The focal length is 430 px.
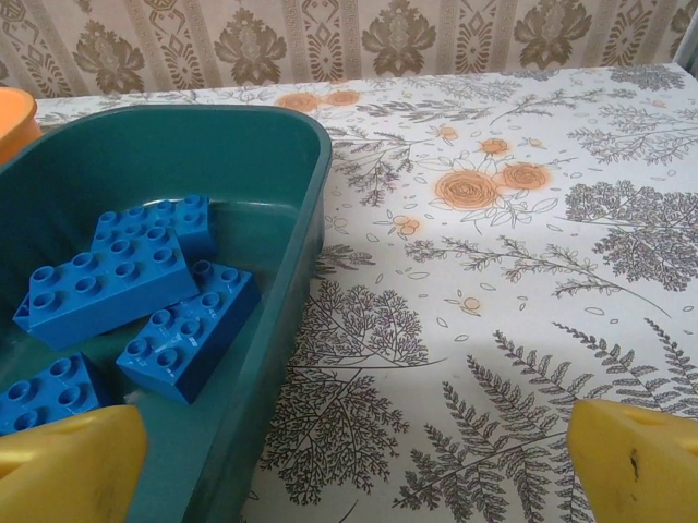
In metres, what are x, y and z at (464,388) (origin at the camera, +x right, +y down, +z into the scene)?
(0.049, 0.055, 0.184)

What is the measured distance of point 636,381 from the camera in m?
0.180

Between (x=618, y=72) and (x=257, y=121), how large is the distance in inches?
12.98

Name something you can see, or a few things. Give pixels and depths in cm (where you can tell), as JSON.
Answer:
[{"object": "teal tub", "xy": [300, 251], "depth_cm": 15.8}, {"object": "orange tub", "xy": [14, 114]}]

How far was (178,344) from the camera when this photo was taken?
0.185 meters

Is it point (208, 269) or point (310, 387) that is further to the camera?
point (208, 269)

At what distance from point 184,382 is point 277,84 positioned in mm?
312

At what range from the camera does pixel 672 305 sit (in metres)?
0.205

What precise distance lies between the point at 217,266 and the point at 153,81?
12.24 inches

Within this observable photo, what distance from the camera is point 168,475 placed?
164 millimetres

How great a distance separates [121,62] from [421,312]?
397mm

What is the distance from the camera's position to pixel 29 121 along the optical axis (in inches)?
9.84

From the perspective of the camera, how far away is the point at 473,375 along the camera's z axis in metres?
0.188

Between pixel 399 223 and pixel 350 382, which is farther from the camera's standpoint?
pixel 399 223

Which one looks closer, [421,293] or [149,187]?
[421,293]

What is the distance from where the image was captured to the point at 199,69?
16.45 inches

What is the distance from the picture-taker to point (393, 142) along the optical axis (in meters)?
0.320

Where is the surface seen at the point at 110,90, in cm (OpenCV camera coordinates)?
(-24.9, -17.6, 43.4)
